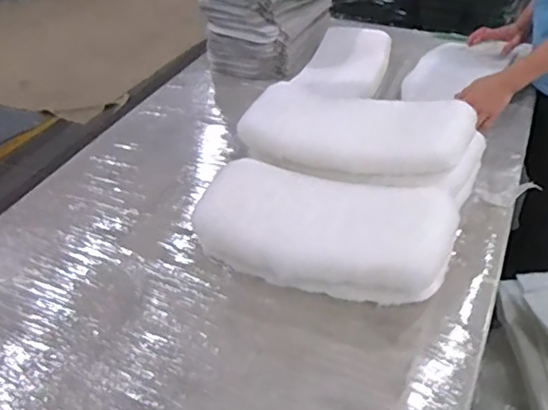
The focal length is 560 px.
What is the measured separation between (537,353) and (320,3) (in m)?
1.154

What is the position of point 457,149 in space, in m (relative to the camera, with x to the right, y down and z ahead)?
(0.344, -0.104, 1.046)

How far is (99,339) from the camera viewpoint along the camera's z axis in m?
0.940

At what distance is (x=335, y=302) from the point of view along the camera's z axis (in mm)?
981

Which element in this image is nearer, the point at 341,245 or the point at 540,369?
the point at 341,245

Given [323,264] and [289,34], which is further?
[289,34]

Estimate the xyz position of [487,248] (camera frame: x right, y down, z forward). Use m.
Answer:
(0.424, 0.087, 1.108)

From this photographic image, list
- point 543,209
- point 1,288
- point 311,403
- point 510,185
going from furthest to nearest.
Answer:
point 543,209, point 510,185, point 1,288, point 311,403

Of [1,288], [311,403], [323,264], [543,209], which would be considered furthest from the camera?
[543,209]

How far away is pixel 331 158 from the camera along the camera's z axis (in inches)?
41.63

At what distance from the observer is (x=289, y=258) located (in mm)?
966

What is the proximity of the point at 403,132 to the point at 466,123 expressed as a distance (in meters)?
0.128

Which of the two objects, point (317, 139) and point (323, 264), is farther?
point (317, 139)

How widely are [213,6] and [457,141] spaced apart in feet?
2.830

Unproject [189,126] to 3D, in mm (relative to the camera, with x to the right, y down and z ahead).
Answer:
(-225, -209, 1478)

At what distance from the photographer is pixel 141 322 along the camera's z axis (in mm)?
961

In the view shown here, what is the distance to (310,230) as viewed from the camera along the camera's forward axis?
0.977 m

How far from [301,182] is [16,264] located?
0.600 meters

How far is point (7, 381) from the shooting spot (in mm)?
879

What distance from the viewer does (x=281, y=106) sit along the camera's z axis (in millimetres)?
1126

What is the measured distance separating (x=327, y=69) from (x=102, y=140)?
64.0 cm

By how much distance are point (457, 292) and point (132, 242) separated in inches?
26.70

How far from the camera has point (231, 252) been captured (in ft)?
3.349
